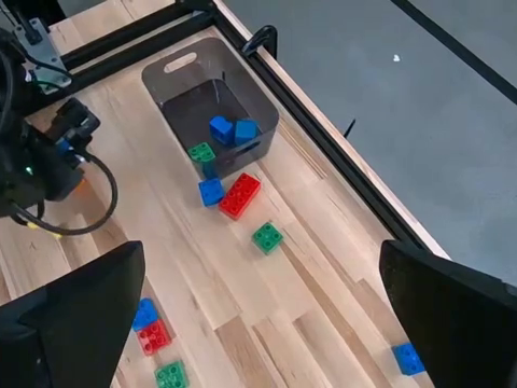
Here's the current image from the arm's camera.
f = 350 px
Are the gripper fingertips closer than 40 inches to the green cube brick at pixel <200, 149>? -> Yep.
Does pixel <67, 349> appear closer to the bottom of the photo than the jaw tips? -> Yep.
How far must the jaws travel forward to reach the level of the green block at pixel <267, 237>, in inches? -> 13 inches.
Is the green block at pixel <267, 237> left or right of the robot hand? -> Right.
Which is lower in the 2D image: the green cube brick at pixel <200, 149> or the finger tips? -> The finger tips are lower in the 2D image.
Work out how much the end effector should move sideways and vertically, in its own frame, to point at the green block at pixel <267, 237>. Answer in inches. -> Right: 1 inch / down: 7 inches.
